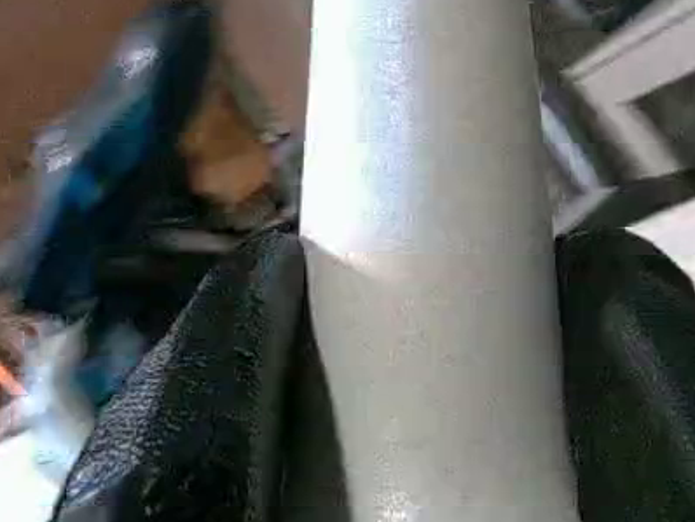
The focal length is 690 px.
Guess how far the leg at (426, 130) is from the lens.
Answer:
About 0.099 m.
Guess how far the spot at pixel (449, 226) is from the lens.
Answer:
About 0.094 m.
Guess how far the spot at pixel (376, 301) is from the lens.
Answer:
About 0.091 m.
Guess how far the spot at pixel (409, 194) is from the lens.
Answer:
About 0.096 m.
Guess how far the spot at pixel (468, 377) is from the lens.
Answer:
About 0.087 m.
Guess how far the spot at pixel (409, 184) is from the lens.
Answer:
About 0.096 m.
